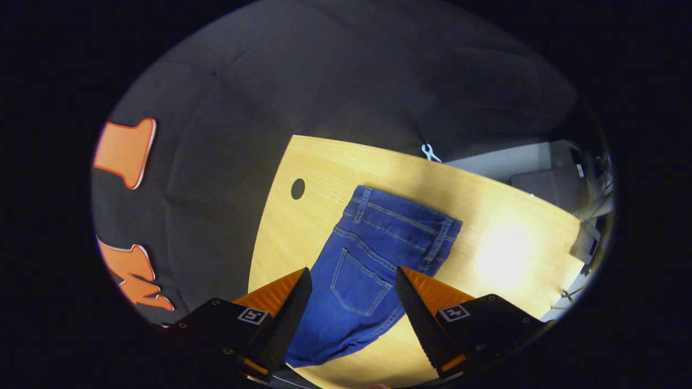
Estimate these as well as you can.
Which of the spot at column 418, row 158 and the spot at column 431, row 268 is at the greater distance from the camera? the spot at column 418, row 158
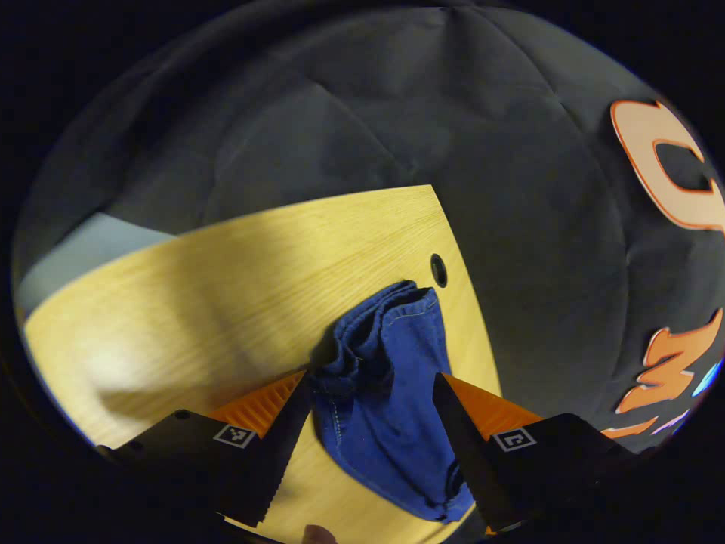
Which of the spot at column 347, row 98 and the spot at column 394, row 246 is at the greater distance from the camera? the spot at column 347, row 98
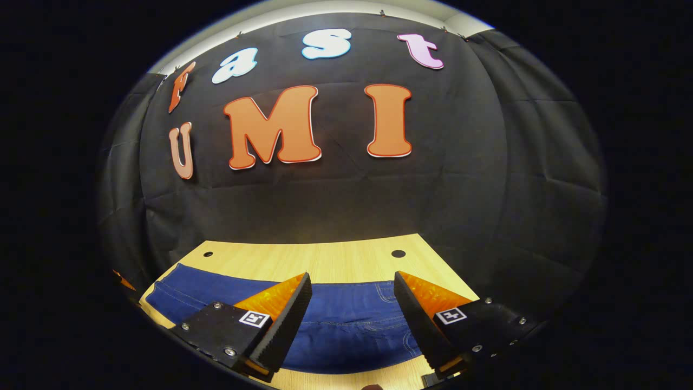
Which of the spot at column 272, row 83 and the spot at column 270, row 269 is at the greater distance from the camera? the spot at column 270, row 269
